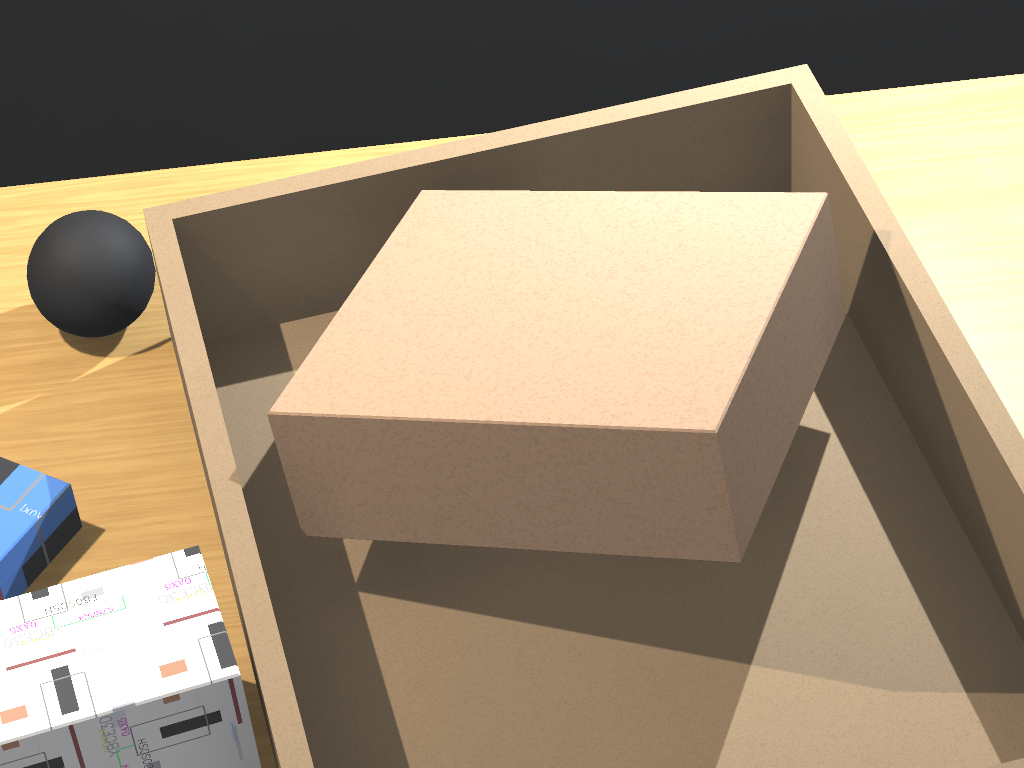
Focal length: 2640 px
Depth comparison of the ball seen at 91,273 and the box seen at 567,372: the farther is the ball.
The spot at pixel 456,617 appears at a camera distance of 104.9cm.
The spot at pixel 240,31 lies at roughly 151.3cm from the camera.
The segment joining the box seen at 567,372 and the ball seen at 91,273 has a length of 25.9cm.
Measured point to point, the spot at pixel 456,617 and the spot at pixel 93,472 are 18.3cm apart.
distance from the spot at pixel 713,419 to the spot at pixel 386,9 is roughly 62.0cm
